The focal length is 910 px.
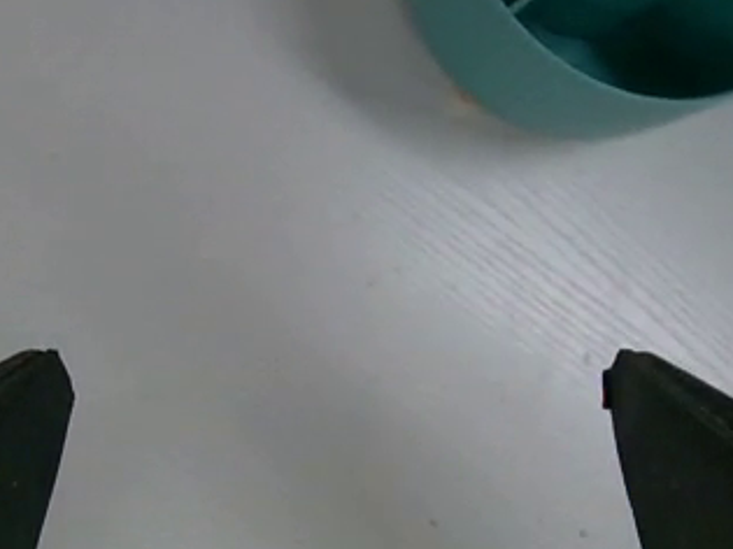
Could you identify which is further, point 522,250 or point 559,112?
point 522,250

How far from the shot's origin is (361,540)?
1.178 feet

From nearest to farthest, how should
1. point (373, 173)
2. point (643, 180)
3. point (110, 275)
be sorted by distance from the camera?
point (110, 275) → point (373, 173) → point (643, 180)

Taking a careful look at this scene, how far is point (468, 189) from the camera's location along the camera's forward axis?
0.376 m

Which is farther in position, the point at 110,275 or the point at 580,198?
the point at 580,198

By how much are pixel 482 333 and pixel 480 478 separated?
2.30 inches

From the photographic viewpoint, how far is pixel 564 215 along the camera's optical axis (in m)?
0.384

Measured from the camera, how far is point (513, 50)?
0.977 feet

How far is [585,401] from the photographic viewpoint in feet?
1.250

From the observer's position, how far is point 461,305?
37.3 cm

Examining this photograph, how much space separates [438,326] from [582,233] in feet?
0.245

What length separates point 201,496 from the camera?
0.348 meters

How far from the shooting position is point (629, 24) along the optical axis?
346 millimetres

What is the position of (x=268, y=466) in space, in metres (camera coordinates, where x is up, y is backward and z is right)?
(-0.074, -0.353, -0.038)

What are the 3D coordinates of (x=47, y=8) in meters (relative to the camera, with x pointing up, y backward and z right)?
(0.102, -0.346, -0.121)

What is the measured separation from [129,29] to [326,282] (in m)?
0.125

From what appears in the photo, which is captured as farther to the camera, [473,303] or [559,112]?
[473,303]

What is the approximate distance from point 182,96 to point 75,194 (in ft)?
0.183

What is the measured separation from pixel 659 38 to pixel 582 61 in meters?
0.032

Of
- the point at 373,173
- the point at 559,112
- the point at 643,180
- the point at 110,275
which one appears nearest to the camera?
the point at 559,112

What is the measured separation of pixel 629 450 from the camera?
0.141 metres

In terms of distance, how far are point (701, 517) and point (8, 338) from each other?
11.25 inches

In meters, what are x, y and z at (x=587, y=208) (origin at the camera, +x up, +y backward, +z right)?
(0.028, -0.386, 0.094)
